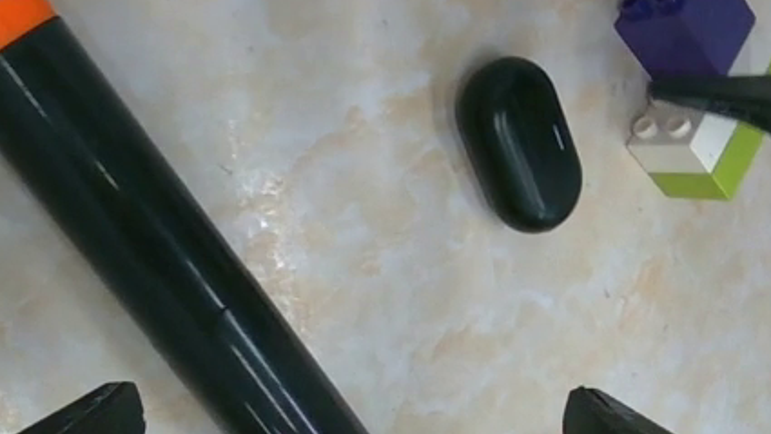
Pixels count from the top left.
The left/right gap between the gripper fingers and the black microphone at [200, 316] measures 4.0 cm left.
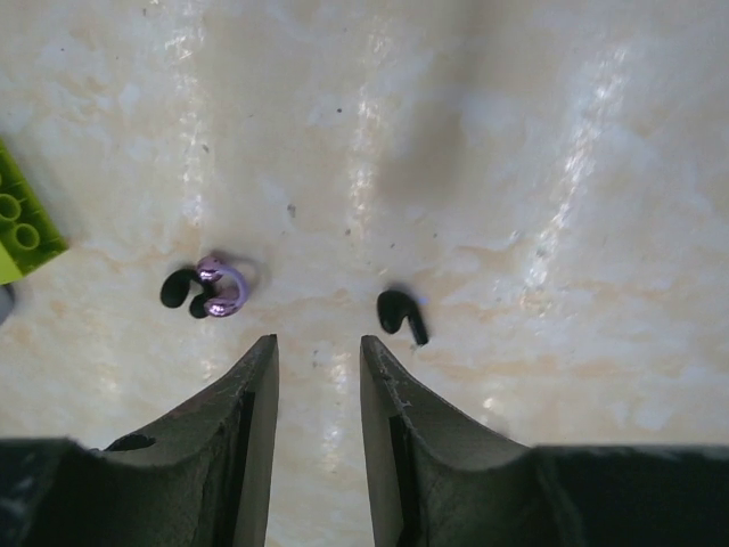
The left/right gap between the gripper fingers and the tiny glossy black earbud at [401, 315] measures 3.3 cm right.
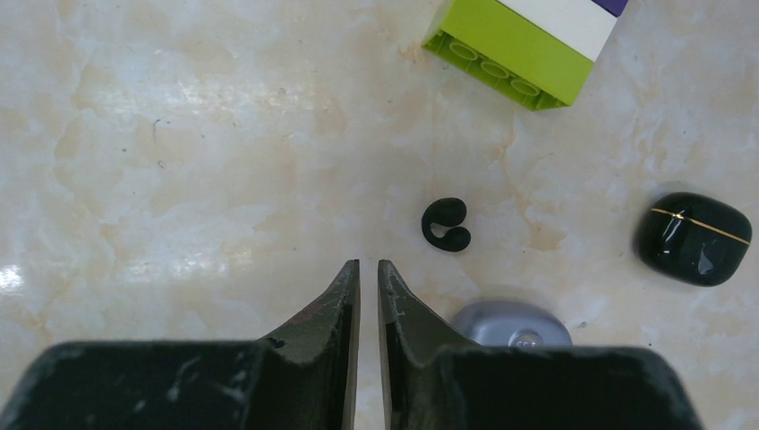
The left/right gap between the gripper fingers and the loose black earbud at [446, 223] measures 3.6 cm right.
